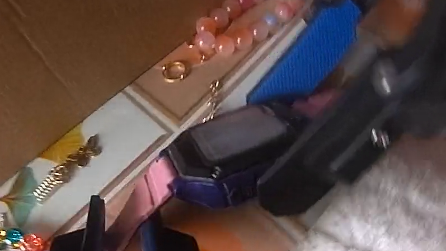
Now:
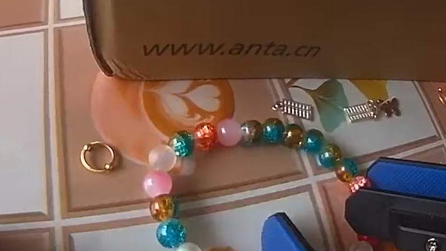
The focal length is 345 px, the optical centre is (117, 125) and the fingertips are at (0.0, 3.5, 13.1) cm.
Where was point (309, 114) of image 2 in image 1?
[3, 219]
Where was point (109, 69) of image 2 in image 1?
out of view
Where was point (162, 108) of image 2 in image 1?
out of view
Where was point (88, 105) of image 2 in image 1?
out of view
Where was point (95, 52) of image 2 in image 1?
out of view
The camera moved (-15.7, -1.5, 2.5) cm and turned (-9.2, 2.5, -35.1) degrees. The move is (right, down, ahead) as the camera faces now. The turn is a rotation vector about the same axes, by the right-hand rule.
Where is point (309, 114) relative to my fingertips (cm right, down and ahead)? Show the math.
Same point in image 1: (3, 219)
Lens distortion: too large to triangulate
Depth by eye ~ 13.5 cm
Right of the camera ~ 8.5 cm
Down from the camera ~ -0.5 cm
Offset = (right, down, depth) - fingertips = (8.5, -0.5, 13.5) - (0.0, 3.5, 13.1) = (8.5, -4.0, 0.4) cm
Between the fingers? no
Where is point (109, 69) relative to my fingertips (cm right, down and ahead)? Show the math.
Same point in image 1: out of view, so can't triangulate
Depth by eye ~ 13.8 cm
Right of the camera = (x - centre x) * depth / focal length = (109 - 117) * 13.8 / 345 = -0.3 cm
Down from the camera = (y - centre y) * depth / focal length = (69 - 125) * 13.8 / 345 = -2.2 cm
Offset = (right, down, depth) - fingertips = (-0.3, -2.2, 13.8) - (0.0, 3.5, 13.1) = (-0.3, -5.7, 0.7) cm
Between the fingers? no
